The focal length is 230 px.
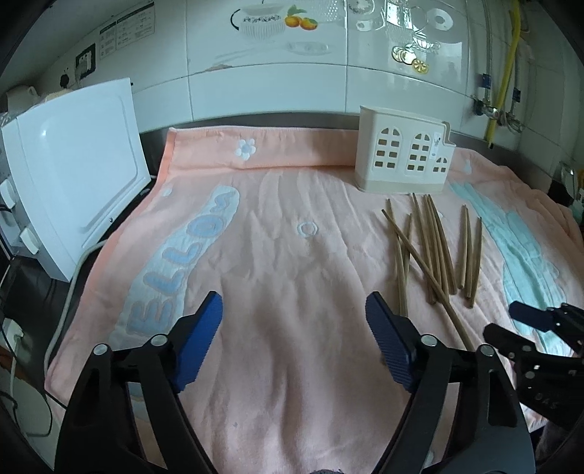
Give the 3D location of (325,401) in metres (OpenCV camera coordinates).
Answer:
(0.023, 0.121, 0.130)

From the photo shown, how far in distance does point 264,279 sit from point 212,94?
0.399 meters

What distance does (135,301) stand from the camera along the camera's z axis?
193 mm

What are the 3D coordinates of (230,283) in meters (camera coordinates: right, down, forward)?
(-0.065, 0.049, 0.219)

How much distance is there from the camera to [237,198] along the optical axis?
0.354m

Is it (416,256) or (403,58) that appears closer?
(416,256)

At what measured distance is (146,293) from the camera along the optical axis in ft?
0.668

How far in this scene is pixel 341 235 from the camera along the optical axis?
10.96 inches

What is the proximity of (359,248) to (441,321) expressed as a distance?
128 mm

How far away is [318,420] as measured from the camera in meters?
0.119

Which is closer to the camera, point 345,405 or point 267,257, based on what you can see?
point 345,405

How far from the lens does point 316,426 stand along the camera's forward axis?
0.115m

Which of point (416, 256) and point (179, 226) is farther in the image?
point (179, 226)

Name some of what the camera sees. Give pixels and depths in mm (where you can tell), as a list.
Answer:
- bare towel [256, 365]: 154 mm
- white appliance [73, 190]
- chopsticks [434, 248]: 249 mm

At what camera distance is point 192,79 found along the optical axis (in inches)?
13.83

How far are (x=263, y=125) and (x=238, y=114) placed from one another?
6.3 cm

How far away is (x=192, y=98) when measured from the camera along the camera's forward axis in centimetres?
37.8

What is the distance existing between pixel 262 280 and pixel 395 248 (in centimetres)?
16.2
